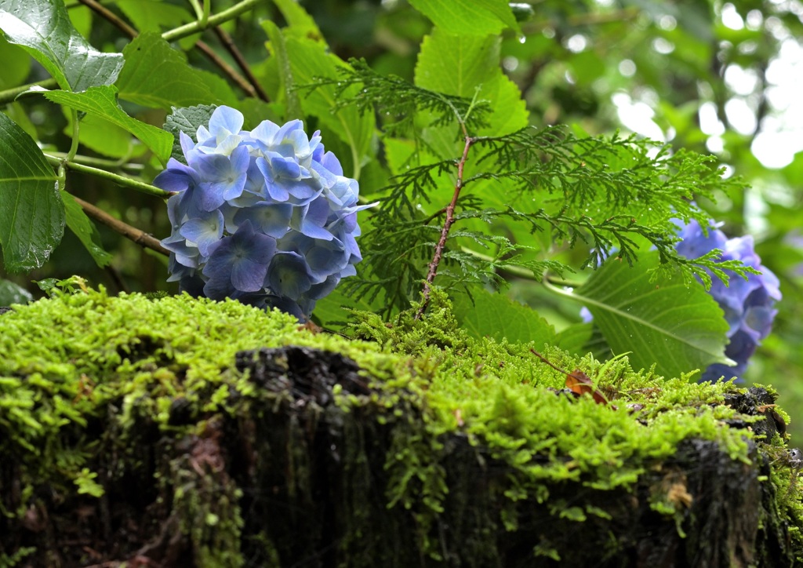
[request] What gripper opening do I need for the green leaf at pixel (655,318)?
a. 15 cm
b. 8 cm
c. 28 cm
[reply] b. 8 cm
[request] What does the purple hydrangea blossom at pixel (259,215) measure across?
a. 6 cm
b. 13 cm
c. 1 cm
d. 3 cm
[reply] b. 13 cm
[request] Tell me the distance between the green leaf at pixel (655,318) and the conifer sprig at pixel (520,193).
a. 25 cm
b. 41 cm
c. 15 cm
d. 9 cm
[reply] c. 15 cm
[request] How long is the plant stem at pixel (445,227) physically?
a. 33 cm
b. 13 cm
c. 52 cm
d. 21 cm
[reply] b. 13 cm
